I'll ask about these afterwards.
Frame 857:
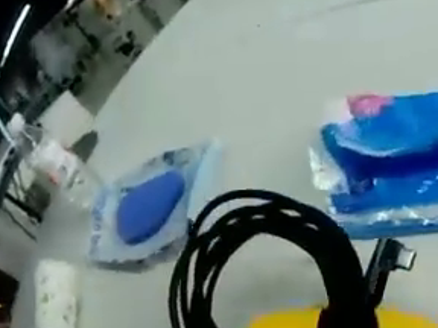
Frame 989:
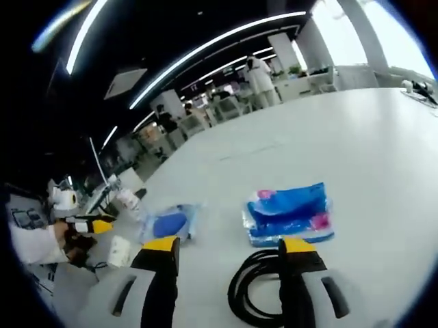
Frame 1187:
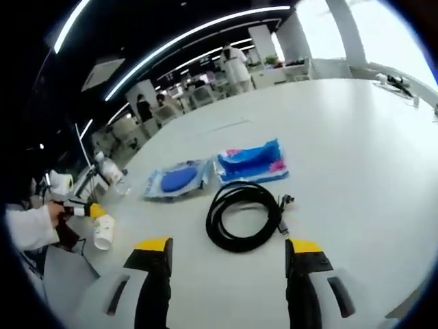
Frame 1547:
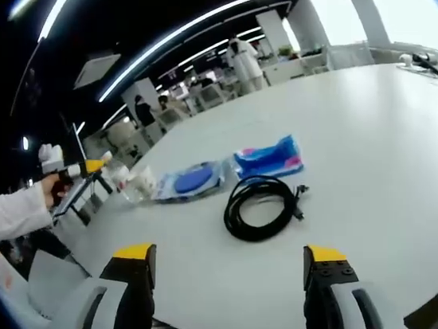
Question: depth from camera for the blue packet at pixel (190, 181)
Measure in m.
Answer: The blue packet at pixel (190, 181) lies at roughly 0.40 meters from the camera.

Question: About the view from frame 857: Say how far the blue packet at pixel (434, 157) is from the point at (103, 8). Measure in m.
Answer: The distance from the blue packet at pixel (434, 157) to the point at (103, 8) is 5.09 meters.

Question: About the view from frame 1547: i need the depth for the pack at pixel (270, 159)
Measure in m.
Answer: The estimated depth of the pack at pixel (270, 159) from the camera is 0.31 meters.

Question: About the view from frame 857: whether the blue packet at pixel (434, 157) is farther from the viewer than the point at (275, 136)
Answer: No

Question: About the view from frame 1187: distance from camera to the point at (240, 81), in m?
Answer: From the lens, the point at (240, 81) is about 2.25 meters away.

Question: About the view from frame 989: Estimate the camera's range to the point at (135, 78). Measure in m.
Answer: The point at (135, 78) sits 2.37 meters from the camera.

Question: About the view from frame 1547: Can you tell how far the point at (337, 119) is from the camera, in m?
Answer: In camera coordinates, the point at (337, 119) has a depth of 0.34 meters.

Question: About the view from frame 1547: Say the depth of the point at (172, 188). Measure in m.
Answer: The camera is separated from the point at (172, 188) by 0.41 meters.

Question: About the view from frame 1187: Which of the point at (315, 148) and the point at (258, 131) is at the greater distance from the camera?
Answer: Ranking the point at (315, 148) and the point at (258, 131) by depth, the farther comes out as the point at (258, 131).

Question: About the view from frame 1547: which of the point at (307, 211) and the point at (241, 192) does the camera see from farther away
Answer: Of the point at (307, 211) and the point at (241, 192), the more distant from the viewpoint is the point at (241, 192).

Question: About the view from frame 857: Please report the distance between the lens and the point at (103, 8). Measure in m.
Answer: The point at (103, 8) has a depth from the camera of 4.26 meters.

